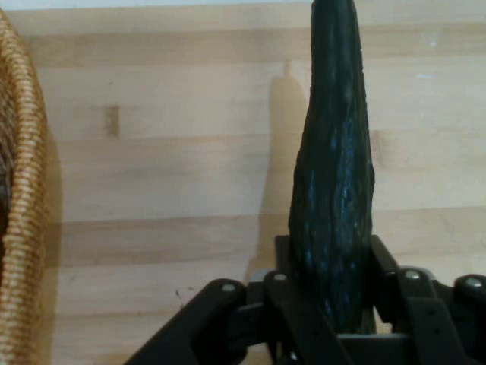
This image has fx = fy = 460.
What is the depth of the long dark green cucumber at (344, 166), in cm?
16.1
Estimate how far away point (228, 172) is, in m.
0.264
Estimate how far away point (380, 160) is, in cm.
27.0
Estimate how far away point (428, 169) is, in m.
0.268
